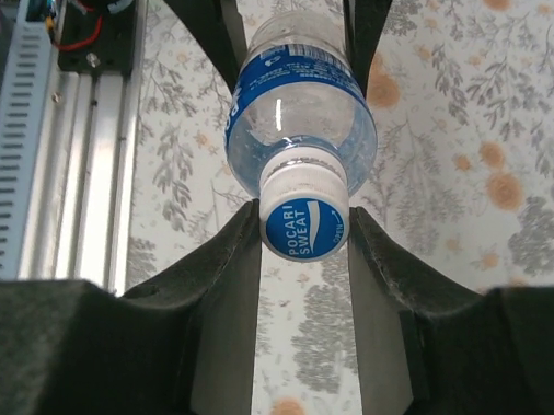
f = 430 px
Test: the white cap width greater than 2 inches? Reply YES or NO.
NO.
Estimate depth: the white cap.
About 5.2 inches.
